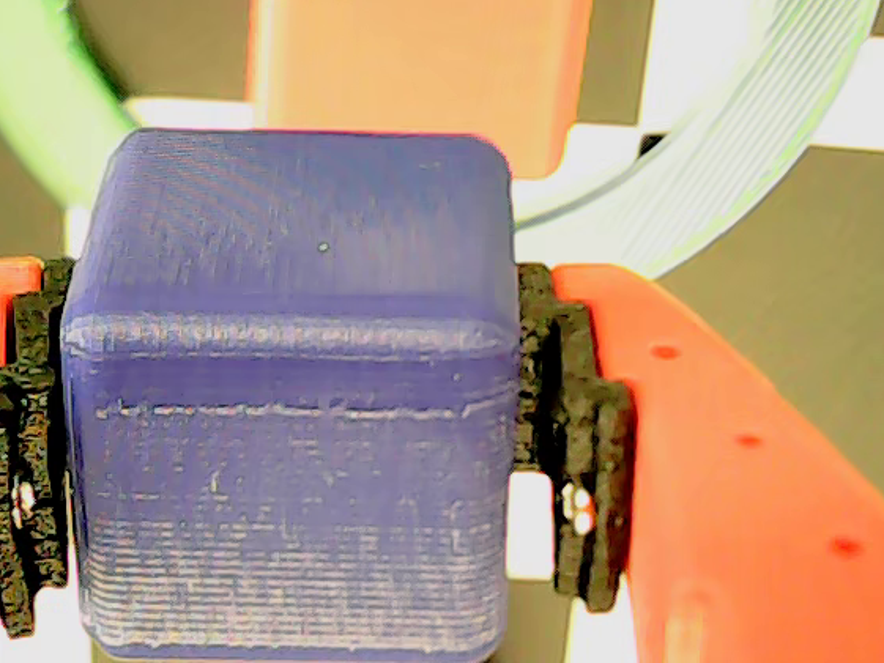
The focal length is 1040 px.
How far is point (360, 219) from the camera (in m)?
0.110
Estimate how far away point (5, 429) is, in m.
0.099
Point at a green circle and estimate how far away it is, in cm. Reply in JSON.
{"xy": [824, 79], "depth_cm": 22.1}
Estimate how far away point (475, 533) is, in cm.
10.6
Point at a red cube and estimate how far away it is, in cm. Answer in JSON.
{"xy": [413, 27], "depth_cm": 21.1}
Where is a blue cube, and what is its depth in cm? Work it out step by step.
Pixel: (289, 411)
Edge pixels: (64, 393), (516, 398)
Size in pixels = √((516 - 64)² + (398 - 393)²) = 452 px
Physical size ≈ 4.5 cm
Depth = focal length · physical size / size in pixels = 1040 · 4.5 / 452 = 10.4 cm
